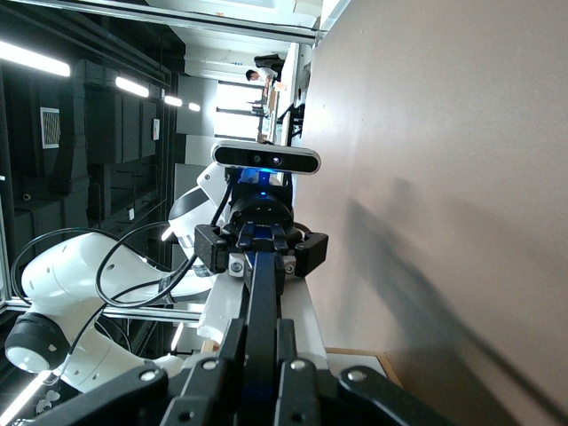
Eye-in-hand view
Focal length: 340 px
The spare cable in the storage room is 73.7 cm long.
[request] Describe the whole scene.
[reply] The view is turned on its side and shows a white robot arm with black joints and loose black cables, carrying a camera bar, beside a broad, plain beige surface. Black gripper parts reach in from the bottom edge. Behind it is an office-like room with a dark ceiling, bright strip lights, windows and a person sitting in the background.
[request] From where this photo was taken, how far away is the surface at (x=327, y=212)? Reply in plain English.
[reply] It's 0.786 metres away.
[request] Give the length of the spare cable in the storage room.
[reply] The spare cable is 73.7 cm long.
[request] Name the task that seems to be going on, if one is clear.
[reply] No clear task; the gripper looks empty
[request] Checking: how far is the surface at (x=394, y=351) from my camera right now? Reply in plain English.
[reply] Looks like 0.381 metres.
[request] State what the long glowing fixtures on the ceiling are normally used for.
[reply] They are normally used to light up the room.
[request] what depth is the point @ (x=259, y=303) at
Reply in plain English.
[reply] That's 0.175 metres.
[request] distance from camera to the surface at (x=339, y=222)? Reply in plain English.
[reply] Depth: 0.671 metres.
